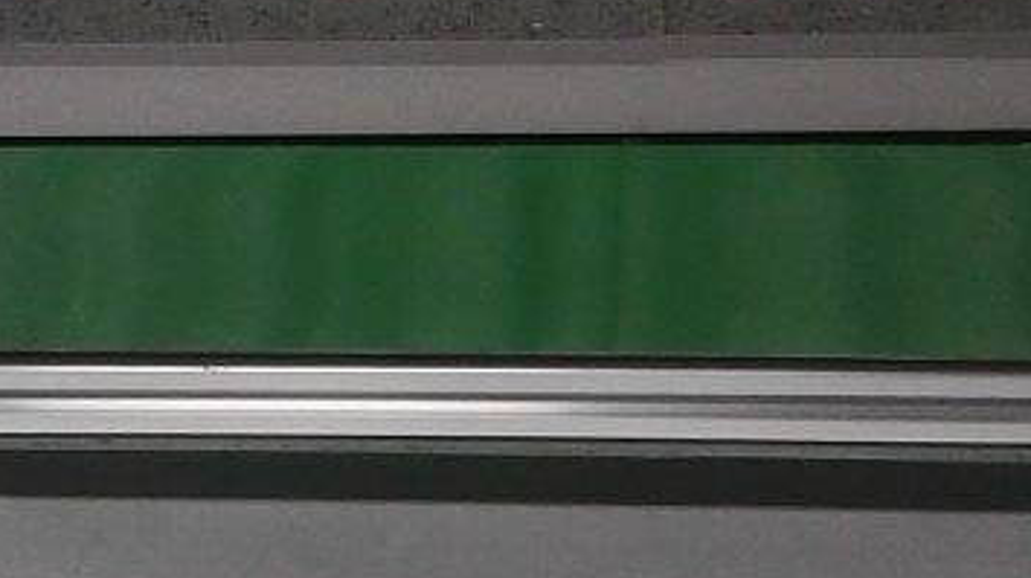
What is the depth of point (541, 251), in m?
0.412
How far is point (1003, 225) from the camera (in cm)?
42.2
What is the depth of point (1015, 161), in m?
0.465
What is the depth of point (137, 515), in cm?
41.4
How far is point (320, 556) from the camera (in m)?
0.395
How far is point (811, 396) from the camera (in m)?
0.357
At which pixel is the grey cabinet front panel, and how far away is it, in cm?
(733, 88), 67.9 cm
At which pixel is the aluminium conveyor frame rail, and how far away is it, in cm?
(657, 405), 36.0 cm
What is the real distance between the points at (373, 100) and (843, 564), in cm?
37.7
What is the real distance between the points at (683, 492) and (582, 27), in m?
0.300
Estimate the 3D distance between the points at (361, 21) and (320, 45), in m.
0.031
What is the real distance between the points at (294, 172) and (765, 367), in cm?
18.6
